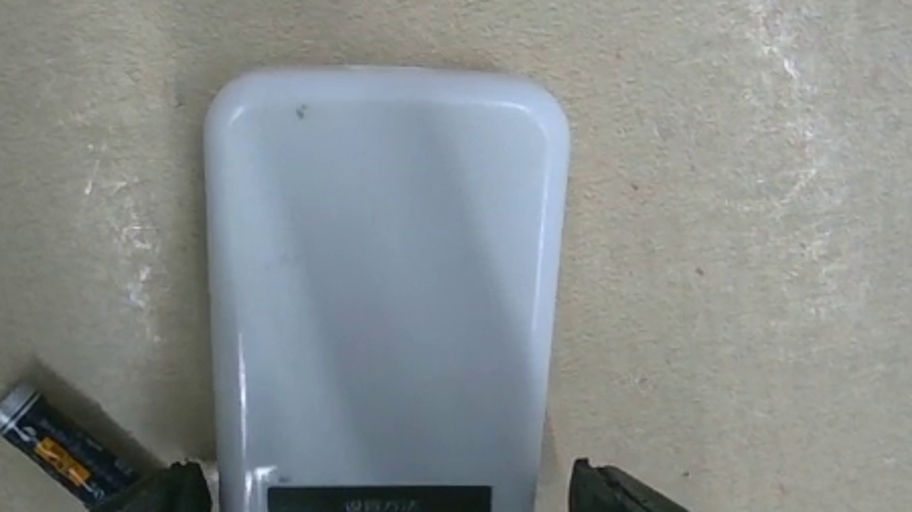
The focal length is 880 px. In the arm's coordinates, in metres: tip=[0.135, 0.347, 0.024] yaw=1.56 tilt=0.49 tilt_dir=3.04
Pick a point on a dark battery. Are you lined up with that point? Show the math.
Dark battery: at (27, 419)
Going straight down, the gripper lands at: (388, 461)
Gap right in the picture: about -0.061 m
Gap up in the picture: about 0.006 m
Picture right, in the arm's axes = (cos(yaw), sin(yaw)) = (cos(1.56), sin(1.56)) = (0.011, 1.000)
Picture up, in the arm's axes = (-sin(yaw), cos(yaw)) = (-1.000, 0.011)
Move = gap right * picture right + gap up * picture up = -0.061 * (0.011, 1.000) + 0.006 * (-1.000, 0.011) = (-0.007, -0.061) m
Target = tip + move = (0.135, 0.347) + (-0.007, -0.061) = (0.128, 0.286) m
Length of the move = sqrt((-0.007)^2 + (-0.061)^2) = 0.061 m
Lined up (within 0.02 m)? 0.061 >= 0.02, so no
